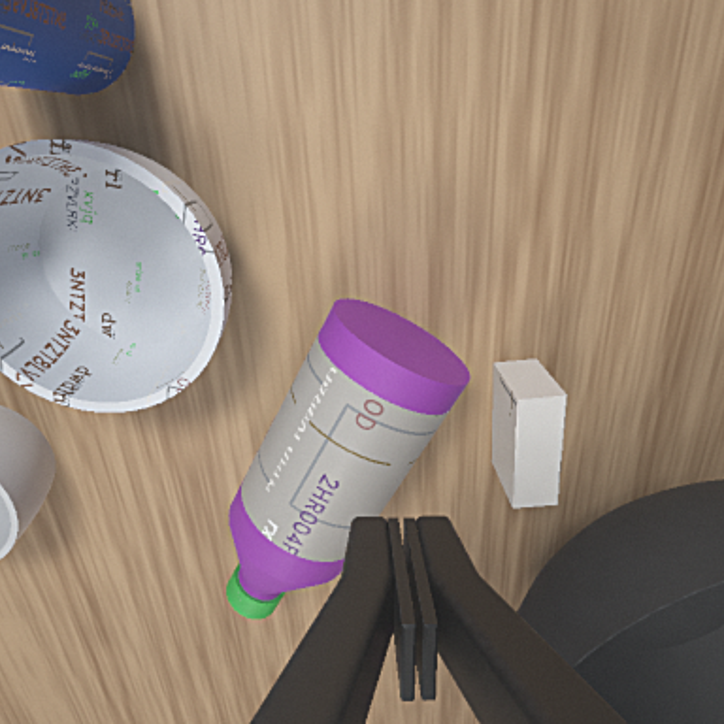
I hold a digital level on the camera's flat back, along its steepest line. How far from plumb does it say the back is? about 65 degrees
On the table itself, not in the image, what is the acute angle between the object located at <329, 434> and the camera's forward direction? about 32 degrees
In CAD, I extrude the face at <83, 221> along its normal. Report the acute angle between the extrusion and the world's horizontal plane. about 90 degrees
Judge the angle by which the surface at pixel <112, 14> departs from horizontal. about 90 degrees
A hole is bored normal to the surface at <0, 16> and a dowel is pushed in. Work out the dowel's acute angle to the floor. about 0 degrees
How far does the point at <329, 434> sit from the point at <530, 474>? about 103 mm
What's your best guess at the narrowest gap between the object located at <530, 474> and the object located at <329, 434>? about 24 mm
